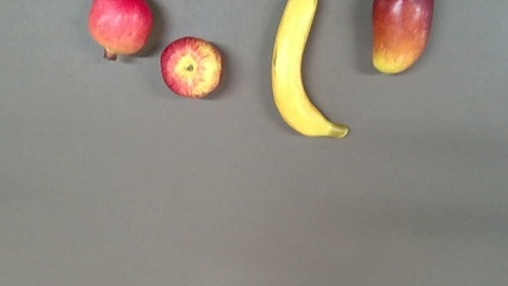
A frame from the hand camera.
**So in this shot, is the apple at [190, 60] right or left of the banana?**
left

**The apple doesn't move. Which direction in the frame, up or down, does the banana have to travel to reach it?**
up

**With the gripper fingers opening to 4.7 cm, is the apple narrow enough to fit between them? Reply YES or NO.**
NO

